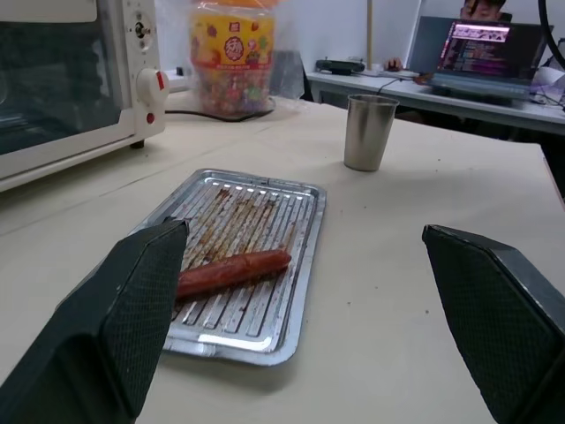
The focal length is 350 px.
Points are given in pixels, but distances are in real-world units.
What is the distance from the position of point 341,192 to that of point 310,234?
11.2 centimetres

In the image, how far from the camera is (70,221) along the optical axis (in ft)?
0.97

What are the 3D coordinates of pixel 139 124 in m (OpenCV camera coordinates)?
(-0.167, -0.108, 0.413)

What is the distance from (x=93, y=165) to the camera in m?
0.40

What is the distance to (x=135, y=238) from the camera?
0.08 m

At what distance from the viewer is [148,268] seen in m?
0.07

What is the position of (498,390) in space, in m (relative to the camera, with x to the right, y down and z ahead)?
(0.044, 0.036, 0.071)

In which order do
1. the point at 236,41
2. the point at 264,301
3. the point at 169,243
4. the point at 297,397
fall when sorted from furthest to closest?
the point at 236,41, the point at 264,301, the point at 297,397, the point at 169,243

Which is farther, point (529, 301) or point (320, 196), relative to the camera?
point (320, 196)

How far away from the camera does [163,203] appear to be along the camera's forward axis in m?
0.32

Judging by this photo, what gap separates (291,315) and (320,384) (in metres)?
0.04

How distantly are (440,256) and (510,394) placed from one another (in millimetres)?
36

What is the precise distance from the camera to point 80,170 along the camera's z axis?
1.277 feet

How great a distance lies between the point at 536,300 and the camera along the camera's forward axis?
6.3 centimetres

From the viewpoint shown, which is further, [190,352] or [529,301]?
[190,352]

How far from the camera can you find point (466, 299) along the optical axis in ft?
0.27

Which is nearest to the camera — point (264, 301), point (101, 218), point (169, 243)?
point (169, 243)

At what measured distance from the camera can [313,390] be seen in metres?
0.17

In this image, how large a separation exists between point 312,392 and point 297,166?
0.31m

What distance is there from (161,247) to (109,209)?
26.7cm

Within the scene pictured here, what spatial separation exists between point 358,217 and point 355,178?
10.1 centimetres

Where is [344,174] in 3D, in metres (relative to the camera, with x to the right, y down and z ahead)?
(0.079, -0.050, 0.435)

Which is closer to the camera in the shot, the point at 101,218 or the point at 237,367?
the point at 237,367
